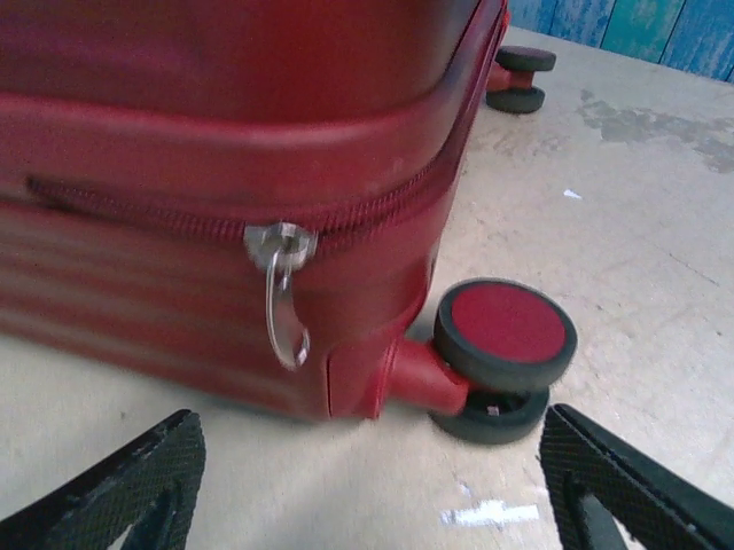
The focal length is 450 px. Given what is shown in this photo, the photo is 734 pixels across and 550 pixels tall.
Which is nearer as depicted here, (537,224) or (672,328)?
(672,328)

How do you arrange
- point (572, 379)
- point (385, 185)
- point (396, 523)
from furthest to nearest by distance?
point (572, 379) > point (396, 523) > point (385, 185)

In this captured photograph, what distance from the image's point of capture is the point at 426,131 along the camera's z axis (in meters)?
0.09

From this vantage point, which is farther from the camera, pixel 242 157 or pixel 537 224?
pixel 537 224

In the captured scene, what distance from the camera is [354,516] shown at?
0.557ft

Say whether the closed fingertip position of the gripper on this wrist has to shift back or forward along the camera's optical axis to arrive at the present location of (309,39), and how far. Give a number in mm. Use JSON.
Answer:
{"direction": "back", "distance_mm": 26}

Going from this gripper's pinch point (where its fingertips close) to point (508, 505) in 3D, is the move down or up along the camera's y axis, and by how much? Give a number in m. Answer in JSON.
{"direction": "down", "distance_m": 0.057}

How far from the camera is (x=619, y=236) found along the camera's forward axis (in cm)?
29.6

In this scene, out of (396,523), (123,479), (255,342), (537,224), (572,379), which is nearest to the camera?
(123,479)

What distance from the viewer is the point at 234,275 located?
110mm

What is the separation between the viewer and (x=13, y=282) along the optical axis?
0.16 m

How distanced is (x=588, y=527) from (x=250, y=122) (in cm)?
9.4

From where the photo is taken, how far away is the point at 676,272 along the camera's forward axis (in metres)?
0.27

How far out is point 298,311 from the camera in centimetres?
12.1

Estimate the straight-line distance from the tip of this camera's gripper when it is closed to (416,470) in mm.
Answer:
100

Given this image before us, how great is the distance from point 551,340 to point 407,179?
0.11 meters

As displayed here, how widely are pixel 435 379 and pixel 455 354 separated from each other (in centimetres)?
1.3

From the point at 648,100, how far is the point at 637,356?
0.36m

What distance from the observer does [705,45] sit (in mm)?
545

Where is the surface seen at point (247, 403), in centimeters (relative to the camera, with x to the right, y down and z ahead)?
(-5.0, 5.3, 18.3)

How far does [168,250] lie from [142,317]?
0.05 m

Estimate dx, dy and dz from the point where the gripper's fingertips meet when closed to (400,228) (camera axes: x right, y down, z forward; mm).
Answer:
(7, -44, 8)

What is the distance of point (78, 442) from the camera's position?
18.7 cm

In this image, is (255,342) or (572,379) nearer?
(255,342)

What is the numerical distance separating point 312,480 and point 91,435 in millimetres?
98

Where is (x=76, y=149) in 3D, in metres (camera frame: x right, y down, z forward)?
(-0.058, -0.025, 0.088)

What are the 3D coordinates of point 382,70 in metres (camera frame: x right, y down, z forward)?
(0.002, -0.035, 0.077)
